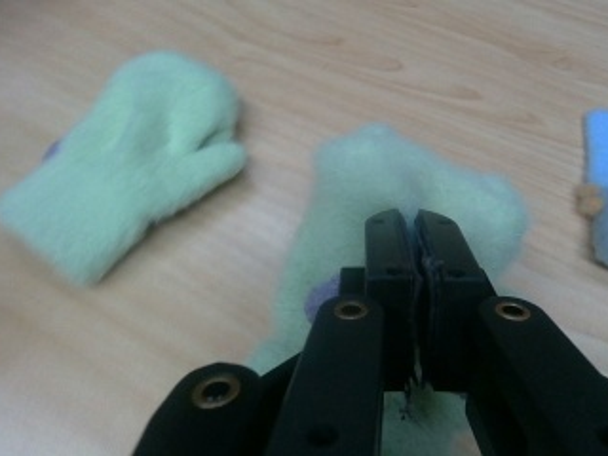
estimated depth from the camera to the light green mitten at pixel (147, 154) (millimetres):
181
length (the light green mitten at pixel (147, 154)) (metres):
0.11
